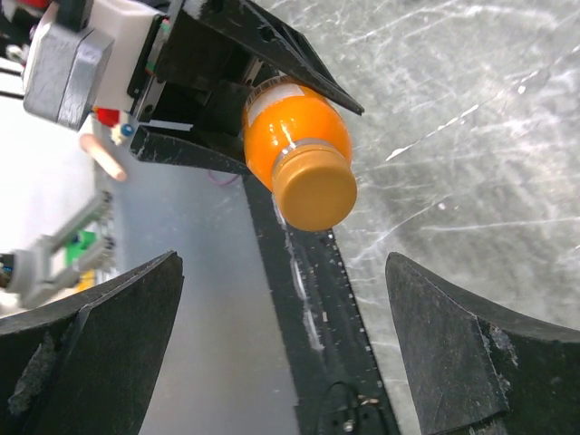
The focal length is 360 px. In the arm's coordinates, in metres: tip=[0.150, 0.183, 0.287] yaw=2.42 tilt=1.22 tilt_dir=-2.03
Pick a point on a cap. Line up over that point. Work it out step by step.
Cap: pixel (313, 178)
Where the gripper would land: (449, 290)
Offset right in the image ≈ 0.009 m, ignoring height (the point only appears left of the landing spot because of the viewpoint)
Offset up in the image ≈ 0.037 m
Image right, in the arm's axes = (cos(yaw), sin(yaw)) = (cos(2.42), sin(2.42)) = (-0.751, 0.661)
Image up, in the arm's axes = (-sin(yaw), cos(yaw)) = (-0.661, -0.751)
Move = offset right × image right + offset up × image up = 0.009 × (-0.751, 0.661) + 0.037 × (-0.661, -0.751) = (-0.031, -0.022) m
Goal = tip + move = (0.150, 0.183) + (-0.031, -0.022) = (0.119, 0.161) m
Length of the move = √((-0.031)² + (-0.022)²) = 0.038 m
Lined up before moving (within 0.02 m)? 0.038 ≥ 0.02, so no
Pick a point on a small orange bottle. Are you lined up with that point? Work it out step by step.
Small orange bottle: pixel (296, 140)
Where the gripper would land: (449, 290)
Offset right in the image ≈ -0.006 m
Offset up in the image ≈ 0.064 m
Image right, in the arm's axes = (cos(yaw), sin(yaw)) = (cos(2.42), sin(2.42)) = (-0.751, 0.661)
Image up, in the arm's axes = (-sin(yaw), cos(yaw)) = (-0.661, -0.751)
Move = offset right × image right + offset up × image up = -0.006 × (-0.751, 0.661) + 0.064 × (-0.661, -0.751) = (-0.038, -0.052) m
Goal = tip + move = (0.150, 0.183) + (-0.038, -0.052) = (0.112, 0.131) m
Length of the move = √((-0.038)² + (-0.052)²) = 0.064 m
Lined up (within 0.02 m)? 0.064 ≥ 0.02, so no
